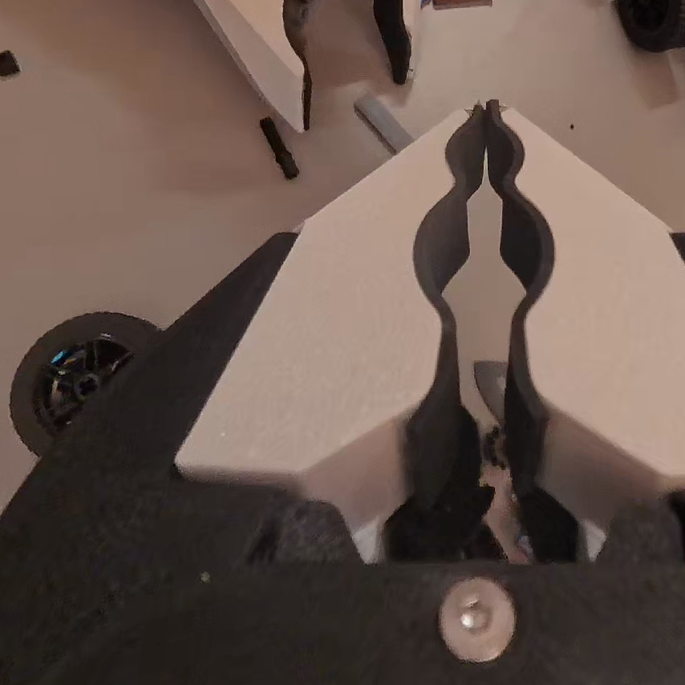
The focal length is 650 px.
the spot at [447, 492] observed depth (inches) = 8.7
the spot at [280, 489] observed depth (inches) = 2.8
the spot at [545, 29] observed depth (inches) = 8.7
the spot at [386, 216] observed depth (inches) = 3.8
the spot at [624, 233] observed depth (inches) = 3.4
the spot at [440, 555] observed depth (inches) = 8.6
